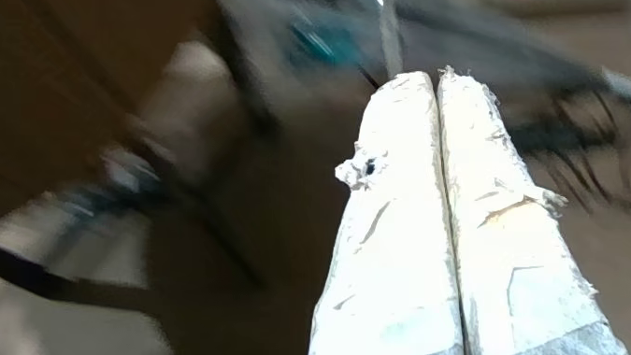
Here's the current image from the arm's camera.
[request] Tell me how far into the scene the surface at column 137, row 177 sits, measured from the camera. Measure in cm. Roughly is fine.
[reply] 85 centimetres
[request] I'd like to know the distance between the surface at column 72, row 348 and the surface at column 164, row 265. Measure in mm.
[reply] 145 millimetres
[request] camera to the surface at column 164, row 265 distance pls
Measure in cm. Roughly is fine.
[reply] 82 centimetres
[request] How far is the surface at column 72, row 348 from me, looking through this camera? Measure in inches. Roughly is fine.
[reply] 31 inches
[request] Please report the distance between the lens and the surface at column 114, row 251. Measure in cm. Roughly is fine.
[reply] 84 centimetres
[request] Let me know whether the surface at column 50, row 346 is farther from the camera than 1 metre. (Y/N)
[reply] N
